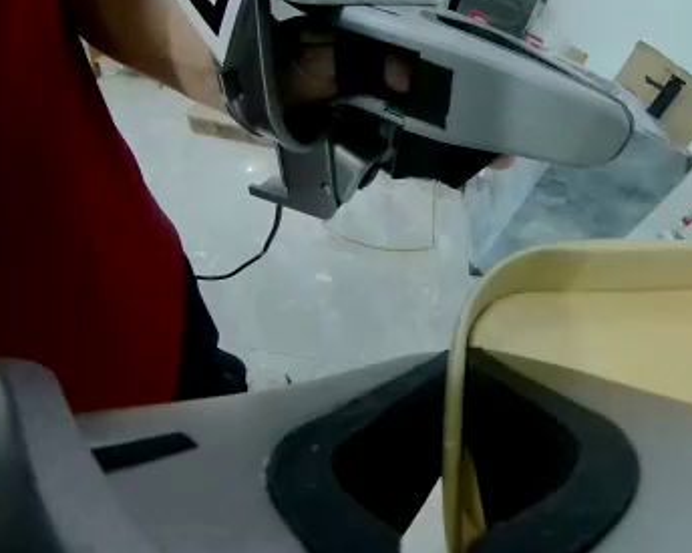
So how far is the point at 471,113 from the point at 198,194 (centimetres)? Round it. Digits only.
148
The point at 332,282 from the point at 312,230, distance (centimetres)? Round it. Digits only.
25
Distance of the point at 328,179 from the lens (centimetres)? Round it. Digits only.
15
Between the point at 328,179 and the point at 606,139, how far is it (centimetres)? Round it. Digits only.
12
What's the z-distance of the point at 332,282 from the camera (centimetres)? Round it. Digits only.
118
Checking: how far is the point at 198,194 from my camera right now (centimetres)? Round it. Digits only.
135
